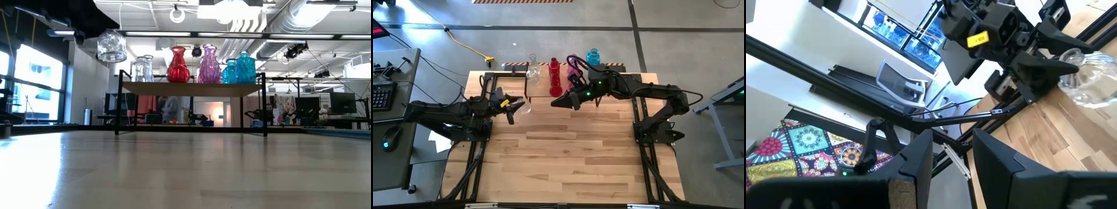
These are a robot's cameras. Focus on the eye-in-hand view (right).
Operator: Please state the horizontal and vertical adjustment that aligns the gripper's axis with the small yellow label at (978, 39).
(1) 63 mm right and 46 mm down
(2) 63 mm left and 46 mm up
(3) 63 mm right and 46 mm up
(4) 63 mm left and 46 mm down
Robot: 3
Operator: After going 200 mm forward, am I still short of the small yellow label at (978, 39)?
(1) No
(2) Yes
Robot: 2
